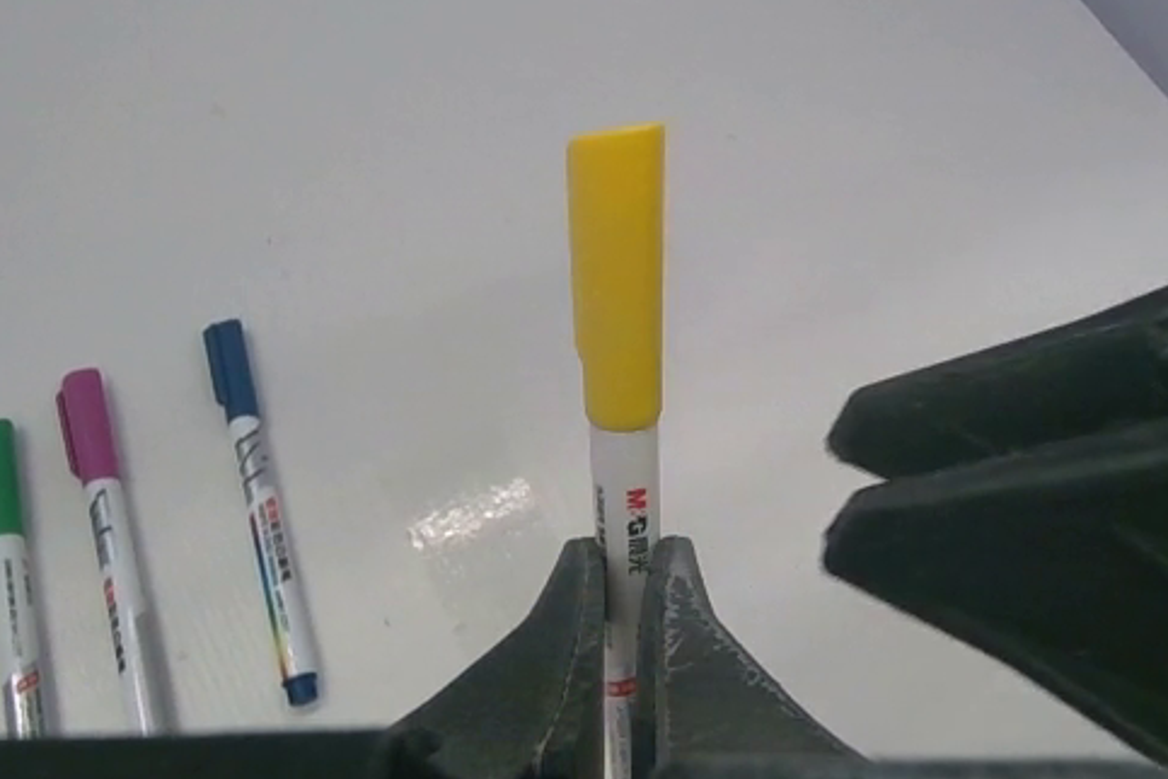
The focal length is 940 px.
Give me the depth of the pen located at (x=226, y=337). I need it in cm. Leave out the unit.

33.4

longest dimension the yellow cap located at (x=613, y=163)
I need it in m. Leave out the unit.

0.040

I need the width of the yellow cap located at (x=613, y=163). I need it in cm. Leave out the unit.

1.1

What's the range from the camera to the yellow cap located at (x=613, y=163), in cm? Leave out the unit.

11.3

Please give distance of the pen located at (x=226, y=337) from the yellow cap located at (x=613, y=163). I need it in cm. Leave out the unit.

27.0

